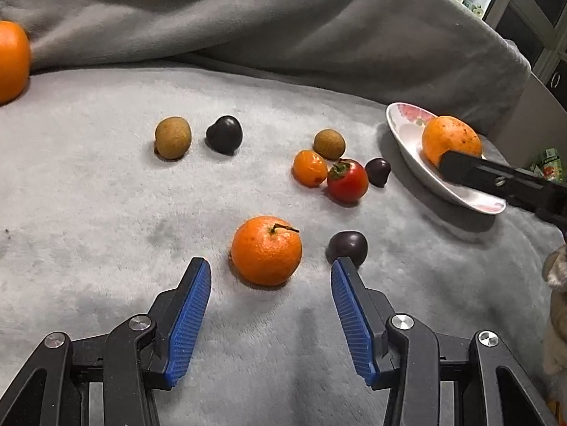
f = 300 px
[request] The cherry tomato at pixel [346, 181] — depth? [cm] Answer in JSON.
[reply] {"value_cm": 21.0}
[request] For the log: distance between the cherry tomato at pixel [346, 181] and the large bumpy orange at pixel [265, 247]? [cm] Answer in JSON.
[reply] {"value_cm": 9.4}
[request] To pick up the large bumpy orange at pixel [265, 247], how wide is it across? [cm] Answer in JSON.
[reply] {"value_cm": 3.5}
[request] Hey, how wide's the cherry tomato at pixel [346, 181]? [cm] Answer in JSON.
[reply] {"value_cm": 3.1}
